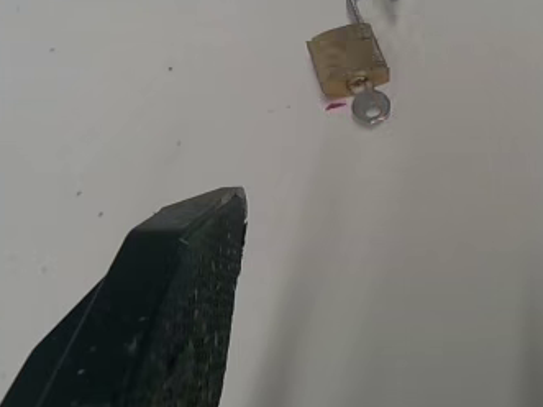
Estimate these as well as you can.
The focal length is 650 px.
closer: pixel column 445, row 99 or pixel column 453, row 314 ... pixel column 453, row 314
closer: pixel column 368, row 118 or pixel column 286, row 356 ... pixel column 286, row 356
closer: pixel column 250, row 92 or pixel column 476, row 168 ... pixel column 476, row 168
